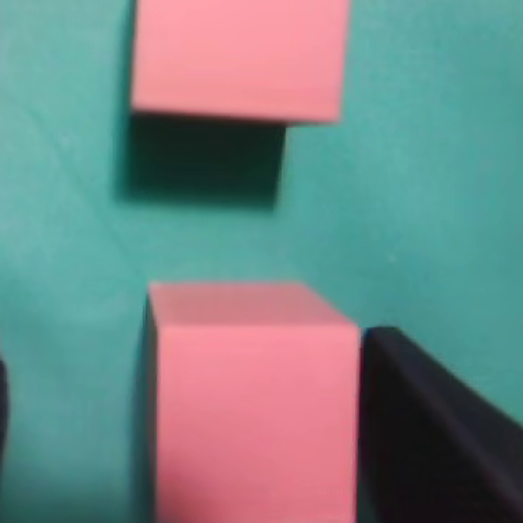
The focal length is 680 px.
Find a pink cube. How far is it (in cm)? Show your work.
Position in the image: (255, 394)
Opposite edges: (154, 405), (357, 405)
Size in the image = 357 - 154 = 203 px
True size ≈ 2.9 cm
Depth = focal length · true size / size in the image = 680 · 2.9 / 203 = 9.7 cm
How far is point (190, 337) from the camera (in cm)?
9.6
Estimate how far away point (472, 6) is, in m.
0.131
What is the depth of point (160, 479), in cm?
9.6
